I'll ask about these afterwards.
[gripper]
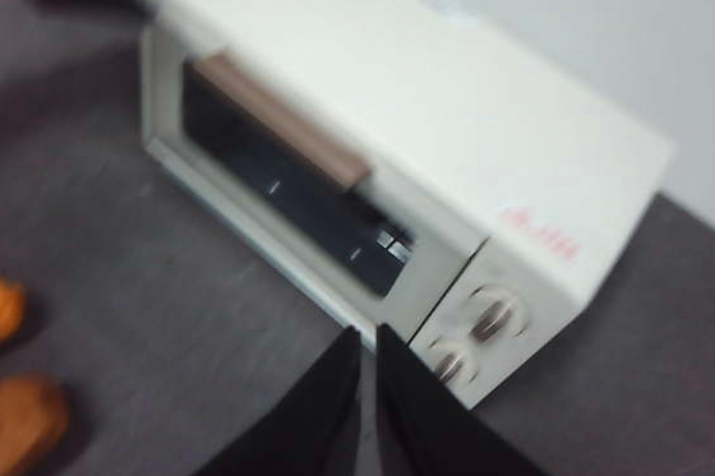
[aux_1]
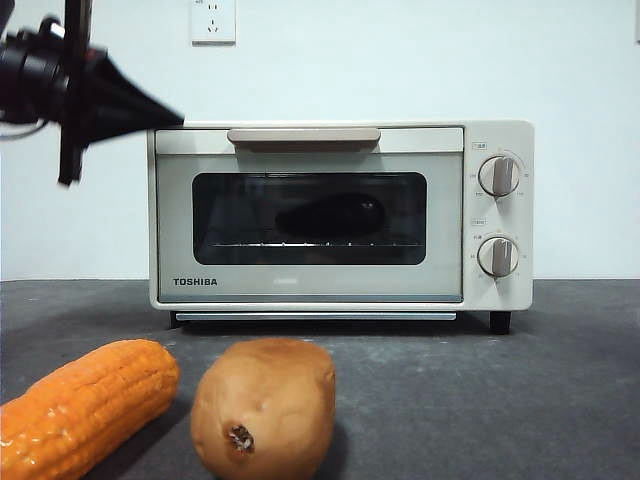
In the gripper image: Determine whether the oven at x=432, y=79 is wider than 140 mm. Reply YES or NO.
YES.
